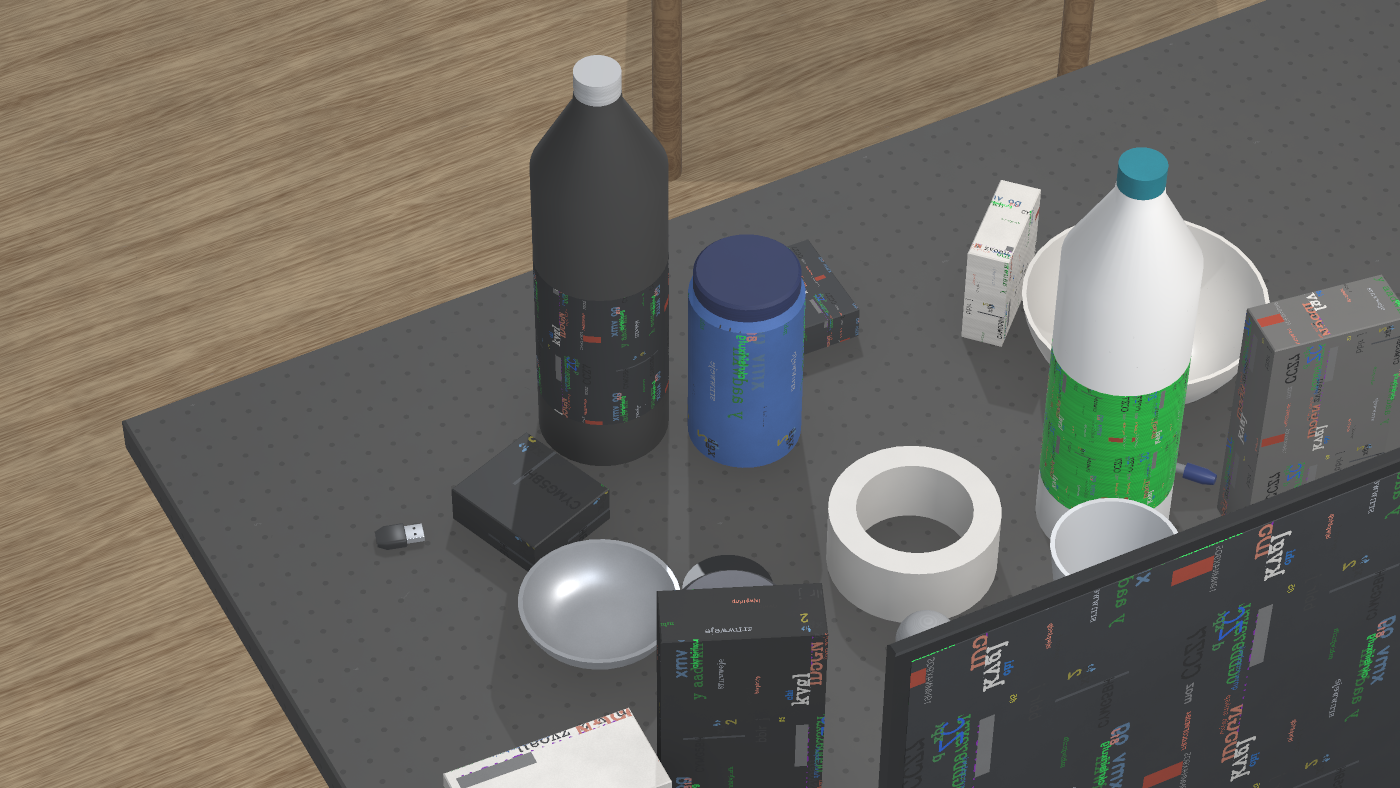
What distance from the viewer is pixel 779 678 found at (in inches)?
88.46

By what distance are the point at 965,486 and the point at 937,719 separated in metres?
0.642

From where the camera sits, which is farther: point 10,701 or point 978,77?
point 978,77

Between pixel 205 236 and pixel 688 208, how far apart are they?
0.458m

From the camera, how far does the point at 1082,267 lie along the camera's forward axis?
2343mm

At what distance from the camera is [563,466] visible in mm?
2517

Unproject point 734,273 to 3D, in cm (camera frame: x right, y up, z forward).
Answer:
(2.2, 7.8, 246.8)

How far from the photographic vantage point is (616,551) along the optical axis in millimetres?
2474

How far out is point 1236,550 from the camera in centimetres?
187.2

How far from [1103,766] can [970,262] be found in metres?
0.700

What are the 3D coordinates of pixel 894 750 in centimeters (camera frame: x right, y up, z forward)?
(9.4, -17.2, 185.1)

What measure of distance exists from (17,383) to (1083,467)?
4.446ft

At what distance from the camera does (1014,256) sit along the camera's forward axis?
2594 millimetres

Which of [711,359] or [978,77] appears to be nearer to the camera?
[711,359]

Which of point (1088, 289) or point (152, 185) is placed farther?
point (152, 185)

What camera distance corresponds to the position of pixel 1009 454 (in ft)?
8.423

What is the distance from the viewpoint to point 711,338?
2473mm
